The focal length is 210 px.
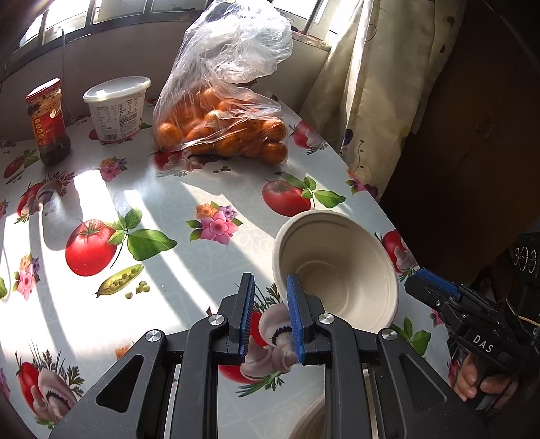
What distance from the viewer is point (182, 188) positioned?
0.764ft

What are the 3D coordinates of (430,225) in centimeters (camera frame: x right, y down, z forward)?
(72.8, -0.5, 72.4)

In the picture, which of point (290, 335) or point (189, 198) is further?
point (189, 198)

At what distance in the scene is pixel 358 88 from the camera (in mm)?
340

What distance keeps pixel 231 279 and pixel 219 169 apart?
15.7 cm

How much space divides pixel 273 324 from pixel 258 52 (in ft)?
0.842

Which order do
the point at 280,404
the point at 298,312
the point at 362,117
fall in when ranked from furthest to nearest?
the point at 362,117 → the point at 280,404 → the point at 298,312

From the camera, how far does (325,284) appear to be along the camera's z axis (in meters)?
0.207

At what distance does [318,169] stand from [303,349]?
0.309m

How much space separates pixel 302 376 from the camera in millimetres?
148

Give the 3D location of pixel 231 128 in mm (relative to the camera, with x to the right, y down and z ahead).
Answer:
(-50, -132, 254)

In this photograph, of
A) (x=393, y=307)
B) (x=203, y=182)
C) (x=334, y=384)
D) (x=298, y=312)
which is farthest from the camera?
(x=203, y=182)

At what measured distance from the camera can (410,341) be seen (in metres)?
0.192

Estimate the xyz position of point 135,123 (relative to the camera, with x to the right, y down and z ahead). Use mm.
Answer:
(-218, -170, 258)

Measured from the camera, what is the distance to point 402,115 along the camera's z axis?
0.339m

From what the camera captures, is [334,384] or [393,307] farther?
[393,307]

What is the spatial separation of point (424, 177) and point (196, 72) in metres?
0.901

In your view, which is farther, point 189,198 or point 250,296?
point 189,198

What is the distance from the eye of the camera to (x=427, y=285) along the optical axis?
0.135 meters

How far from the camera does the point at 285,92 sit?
0.518 metres

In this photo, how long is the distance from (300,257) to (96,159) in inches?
12.46

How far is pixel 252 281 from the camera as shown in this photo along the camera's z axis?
0.114 m

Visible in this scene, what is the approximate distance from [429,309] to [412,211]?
0.714 meters
